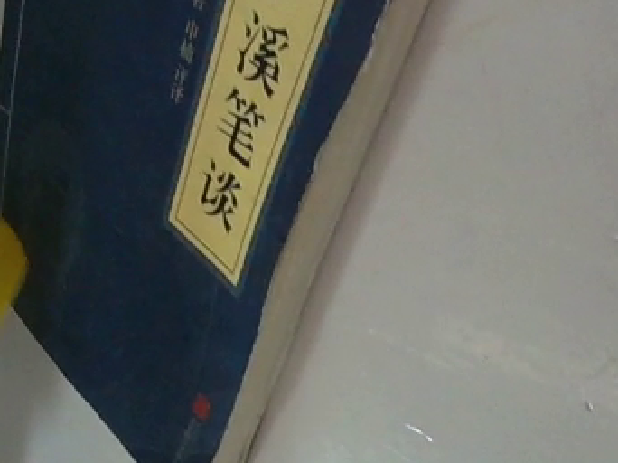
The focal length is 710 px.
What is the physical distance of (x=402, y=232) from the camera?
161 mm

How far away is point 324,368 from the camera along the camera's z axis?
0.186 m

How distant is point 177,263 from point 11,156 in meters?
0.082

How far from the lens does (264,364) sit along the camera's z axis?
191 millimetres

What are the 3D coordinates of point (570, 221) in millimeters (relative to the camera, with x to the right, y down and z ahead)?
(51, -2, 135)

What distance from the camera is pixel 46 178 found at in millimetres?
229

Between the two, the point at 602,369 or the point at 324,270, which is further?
the point at 324,270

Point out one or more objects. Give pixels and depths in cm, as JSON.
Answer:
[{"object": "navy book", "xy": [152, 123], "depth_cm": 19.1}]

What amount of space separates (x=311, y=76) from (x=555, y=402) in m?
0.086

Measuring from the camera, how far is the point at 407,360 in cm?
16.8

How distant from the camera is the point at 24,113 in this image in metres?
0.231

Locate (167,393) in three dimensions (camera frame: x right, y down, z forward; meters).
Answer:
(-0.042, 0.048, 0.212)

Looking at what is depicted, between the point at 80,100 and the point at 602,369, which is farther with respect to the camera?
the point at 80,100

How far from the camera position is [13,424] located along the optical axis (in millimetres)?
308

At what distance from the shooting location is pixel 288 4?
153 millimetres

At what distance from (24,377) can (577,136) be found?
0.242 meters

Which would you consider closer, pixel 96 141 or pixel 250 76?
pixel 250 76
